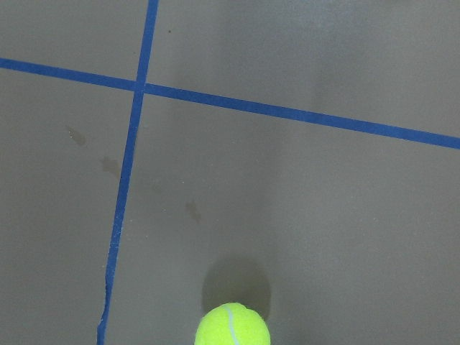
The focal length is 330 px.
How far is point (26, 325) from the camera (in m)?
0.369
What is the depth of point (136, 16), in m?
0.326
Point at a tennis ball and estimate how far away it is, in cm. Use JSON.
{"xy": [232, 325], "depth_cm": 28.8}
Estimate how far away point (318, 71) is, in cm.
31.2
